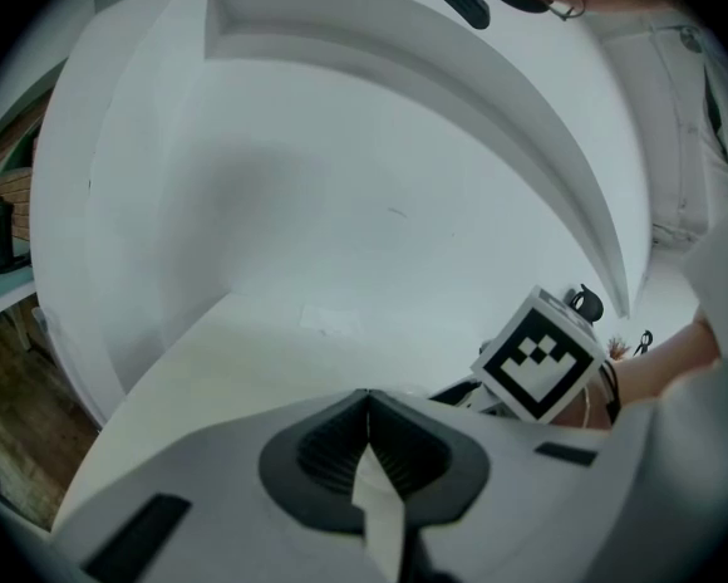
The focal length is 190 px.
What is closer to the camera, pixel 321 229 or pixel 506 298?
pixel 321 229

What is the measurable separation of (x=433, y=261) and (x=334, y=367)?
0.37m

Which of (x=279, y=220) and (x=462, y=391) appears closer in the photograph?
(x=462, y=391)

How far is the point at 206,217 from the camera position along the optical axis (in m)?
0.34

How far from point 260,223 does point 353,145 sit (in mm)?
266

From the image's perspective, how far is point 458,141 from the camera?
394 mm

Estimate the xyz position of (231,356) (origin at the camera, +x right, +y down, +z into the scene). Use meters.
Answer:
(-0.193, 0.093, 0.236)

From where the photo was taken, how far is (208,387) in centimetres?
17.7

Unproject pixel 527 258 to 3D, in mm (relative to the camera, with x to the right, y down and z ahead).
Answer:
(611, -130, 568)

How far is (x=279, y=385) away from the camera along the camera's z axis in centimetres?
22.6

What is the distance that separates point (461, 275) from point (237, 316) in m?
0.57

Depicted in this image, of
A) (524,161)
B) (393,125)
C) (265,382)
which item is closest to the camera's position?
(265,382)

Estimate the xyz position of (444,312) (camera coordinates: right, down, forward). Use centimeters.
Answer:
(25.0, 6.4, 55.3)

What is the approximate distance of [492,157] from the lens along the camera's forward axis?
0.42 meters

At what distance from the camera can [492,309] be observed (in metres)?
0.60

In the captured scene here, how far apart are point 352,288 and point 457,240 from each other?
1.048 ft

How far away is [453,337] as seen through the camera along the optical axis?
1.787ft

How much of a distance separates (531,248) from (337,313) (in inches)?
28.83

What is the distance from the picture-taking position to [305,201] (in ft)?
1.25

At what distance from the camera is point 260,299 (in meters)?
0.41

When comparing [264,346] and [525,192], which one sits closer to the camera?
[264,346]

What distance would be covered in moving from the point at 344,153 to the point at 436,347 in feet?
1.68

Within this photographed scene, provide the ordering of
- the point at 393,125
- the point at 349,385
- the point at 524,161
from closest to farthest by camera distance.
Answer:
the point at 349,385 → the point at 393,125 → the point at 524,161
